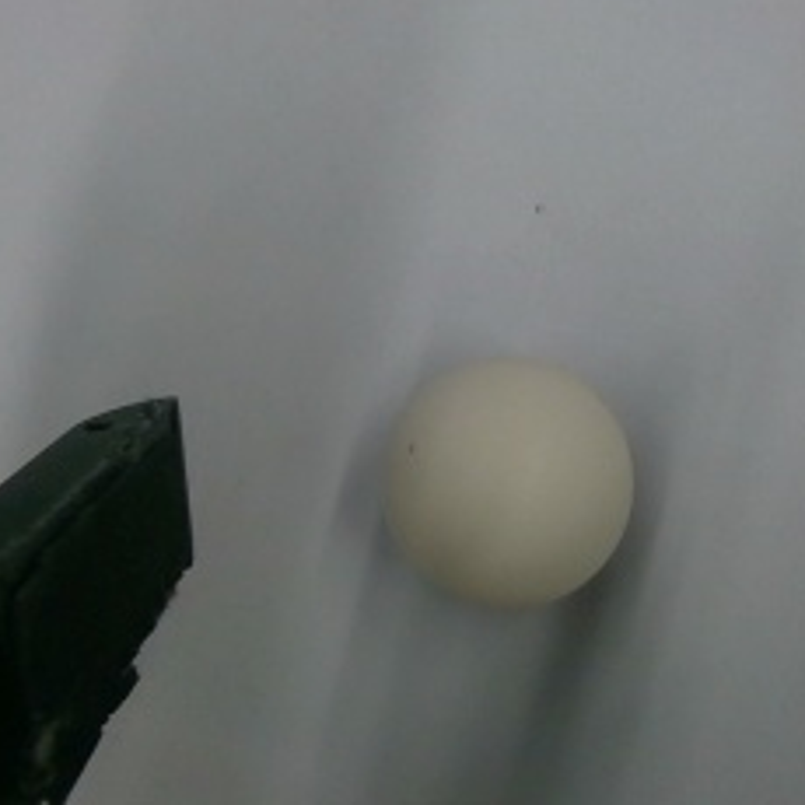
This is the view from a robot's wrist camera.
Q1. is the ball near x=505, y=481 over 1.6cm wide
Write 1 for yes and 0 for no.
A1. 1

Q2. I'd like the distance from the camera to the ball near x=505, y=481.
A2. About 104mm from the camera.

